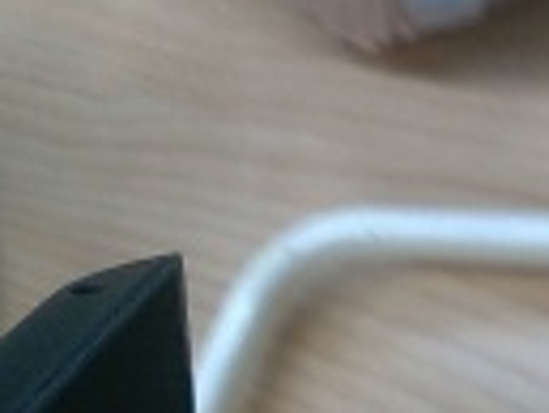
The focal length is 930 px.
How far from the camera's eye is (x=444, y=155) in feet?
0.76

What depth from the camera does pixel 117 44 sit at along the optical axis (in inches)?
12.53

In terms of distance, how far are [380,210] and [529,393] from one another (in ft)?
0.21

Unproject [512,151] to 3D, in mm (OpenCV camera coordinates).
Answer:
(59, -14, 223)

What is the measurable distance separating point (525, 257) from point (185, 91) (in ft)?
0.42

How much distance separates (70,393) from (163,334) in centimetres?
1.9

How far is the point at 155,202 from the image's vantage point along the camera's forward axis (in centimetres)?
26.8

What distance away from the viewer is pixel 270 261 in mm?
235

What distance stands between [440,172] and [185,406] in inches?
5.62

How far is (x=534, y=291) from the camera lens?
0.649 ft

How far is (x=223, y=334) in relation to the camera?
0.747 ft

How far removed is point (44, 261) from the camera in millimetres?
273

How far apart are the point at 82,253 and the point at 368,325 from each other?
93 mm

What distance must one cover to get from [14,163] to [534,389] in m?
0.18

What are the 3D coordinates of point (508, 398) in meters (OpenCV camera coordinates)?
(0.049, 0.040, 0.186)

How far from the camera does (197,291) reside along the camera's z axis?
9.53 inches

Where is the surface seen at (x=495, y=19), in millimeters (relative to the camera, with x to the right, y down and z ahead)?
(61, -52, 251)

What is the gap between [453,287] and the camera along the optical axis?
0.21m
